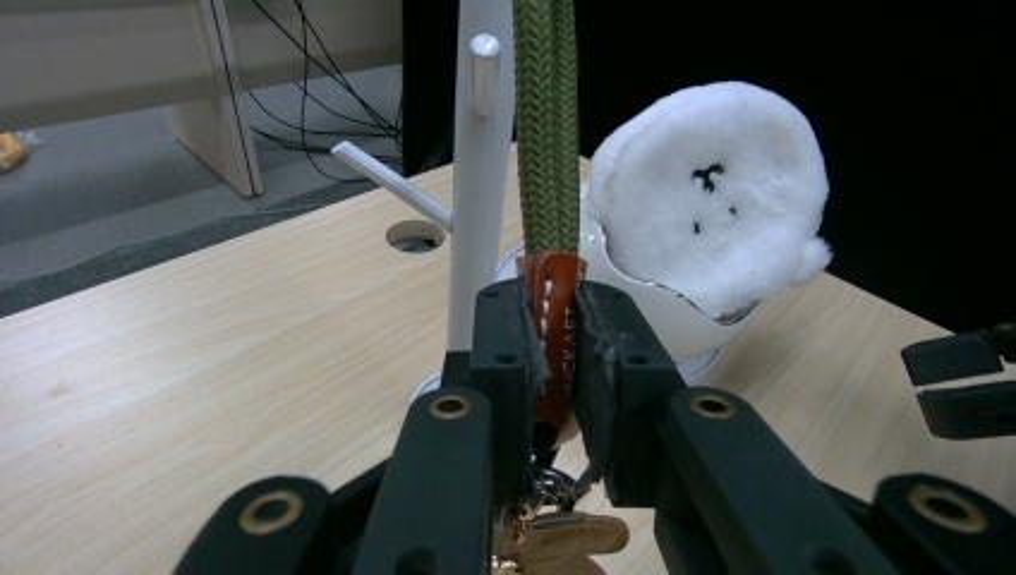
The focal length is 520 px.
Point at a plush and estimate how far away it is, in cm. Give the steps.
Position in the image: (708, 192)
Endpoints: (666, 99), (758, 299)
Span in the image = √((758 − 666)² + (299 − 99)²) = 220 px
Real span ≈ 12.3 cm
Depth = focal length × real span ÷ span in the image = 520 × 12.3 ÷ 220 = 29.1 cm
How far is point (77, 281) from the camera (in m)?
1.219
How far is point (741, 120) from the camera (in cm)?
27.8
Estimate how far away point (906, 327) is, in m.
0.407
